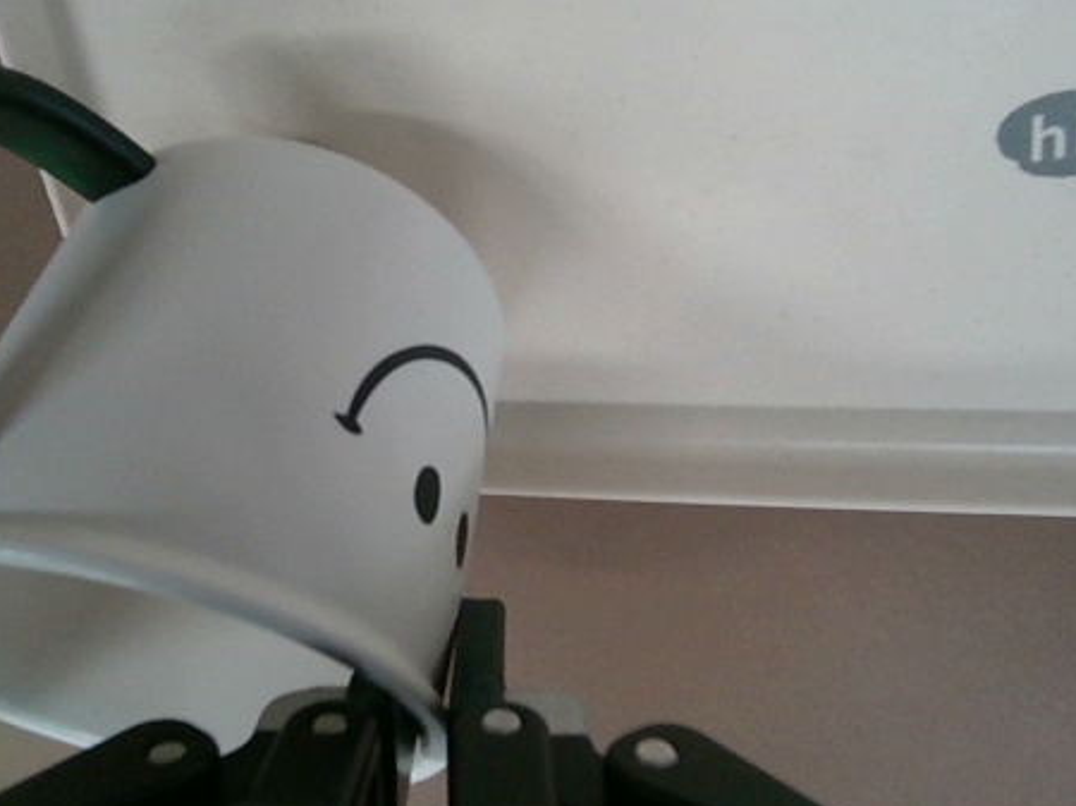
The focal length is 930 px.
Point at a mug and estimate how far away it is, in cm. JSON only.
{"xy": [192, 501], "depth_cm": 11.4}
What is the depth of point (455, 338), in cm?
15.6
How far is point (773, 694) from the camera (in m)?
0.25
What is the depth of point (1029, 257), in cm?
17.7
